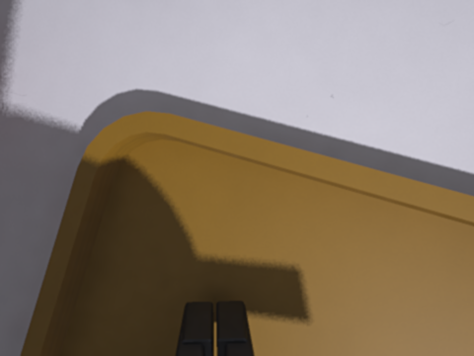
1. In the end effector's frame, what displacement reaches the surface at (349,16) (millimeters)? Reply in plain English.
To get to the surface at (349,16): 49 mm right, 92 mm up and 54 mm forward.
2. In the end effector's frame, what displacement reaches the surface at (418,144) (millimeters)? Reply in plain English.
To get to the surface at (418,144): 70 mm right, 53 mm up and 27 mm forward.
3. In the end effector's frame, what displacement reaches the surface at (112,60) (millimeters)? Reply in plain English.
To get to the surface at (112,60): 42 mm left, 75 mm up and 64 mm forward.
